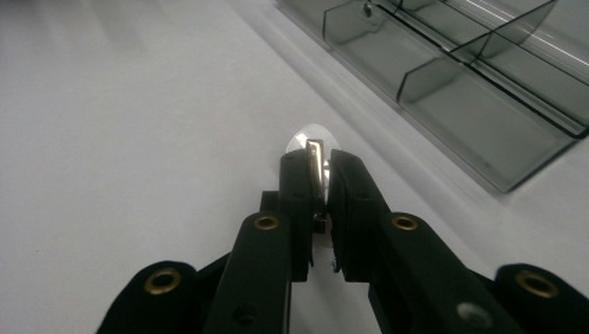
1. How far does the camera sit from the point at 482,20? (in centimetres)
roughly 19.8 centimetres
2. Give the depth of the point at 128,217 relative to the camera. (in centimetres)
roughly 12.0 centimetres
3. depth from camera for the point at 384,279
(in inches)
roughly 2.7 inches
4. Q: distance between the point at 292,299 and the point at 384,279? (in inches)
roughly 1.8 inches
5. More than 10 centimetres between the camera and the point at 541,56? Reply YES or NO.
YES
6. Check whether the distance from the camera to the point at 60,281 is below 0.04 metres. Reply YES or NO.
NO
